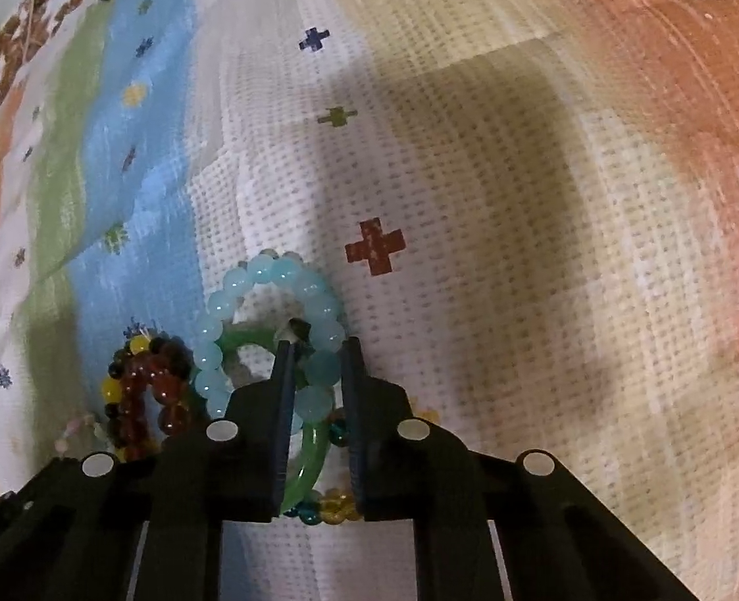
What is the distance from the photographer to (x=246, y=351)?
150 millimetres

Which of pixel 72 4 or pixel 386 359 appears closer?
pixel 386 359

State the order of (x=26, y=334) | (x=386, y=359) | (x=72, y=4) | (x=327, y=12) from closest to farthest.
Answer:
(x=386, y=359), (x=327, y=12), (x=26, y=334), (x=72, y=4)

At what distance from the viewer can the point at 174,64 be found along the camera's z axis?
20.4 centimetres

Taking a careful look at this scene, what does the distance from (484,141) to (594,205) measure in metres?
0.042

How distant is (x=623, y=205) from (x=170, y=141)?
0.695ft

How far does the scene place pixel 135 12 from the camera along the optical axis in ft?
0.814

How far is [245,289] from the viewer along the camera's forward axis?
0.148m

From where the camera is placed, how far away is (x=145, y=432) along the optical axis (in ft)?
0.566

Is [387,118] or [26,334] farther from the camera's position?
[26,334]

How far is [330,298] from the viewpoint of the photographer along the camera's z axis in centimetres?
13.5

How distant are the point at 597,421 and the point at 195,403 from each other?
14.6 centimetres

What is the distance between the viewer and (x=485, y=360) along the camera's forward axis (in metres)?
0.116

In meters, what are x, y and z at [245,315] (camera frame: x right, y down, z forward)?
(-0.047, 0.006, 0.149)

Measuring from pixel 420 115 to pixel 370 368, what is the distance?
90 millimetres

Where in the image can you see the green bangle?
[308, 459]

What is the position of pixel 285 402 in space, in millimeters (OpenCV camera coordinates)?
(-20, 25, 96)

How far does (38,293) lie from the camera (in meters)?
0.227
